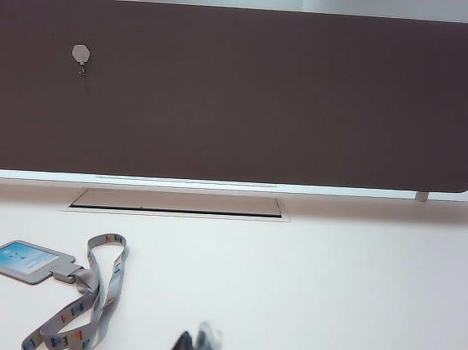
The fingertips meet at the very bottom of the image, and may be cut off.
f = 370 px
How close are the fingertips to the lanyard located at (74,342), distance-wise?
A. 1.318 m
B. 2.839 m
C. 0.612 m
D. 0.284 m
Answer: D.
